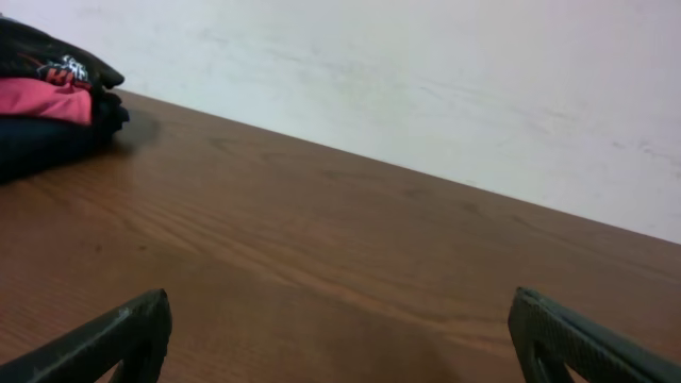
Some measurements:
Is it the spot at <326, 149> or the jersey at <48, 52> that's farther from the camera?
the spot at <326, 149>

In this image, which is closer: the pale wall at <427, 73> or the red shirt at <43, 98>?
the red shirt

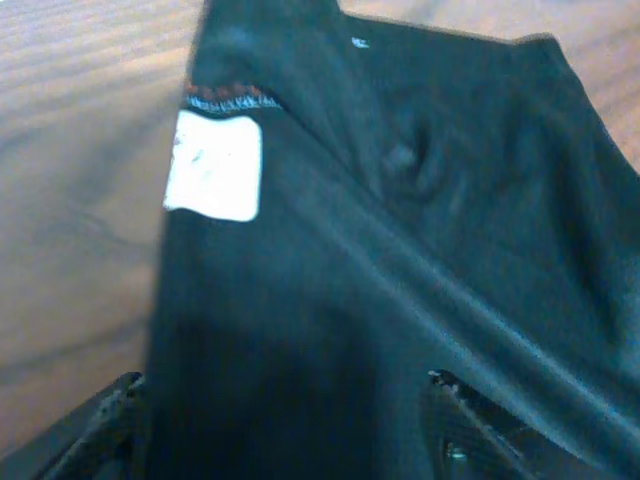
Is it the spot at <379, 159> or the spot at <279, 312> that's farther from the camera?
the spot at <379, 159>

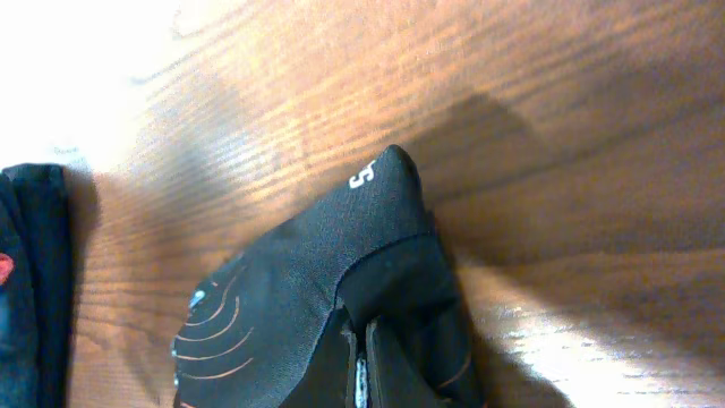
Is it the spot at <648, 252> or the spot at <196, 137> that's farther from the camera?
the spot at <196, 137>

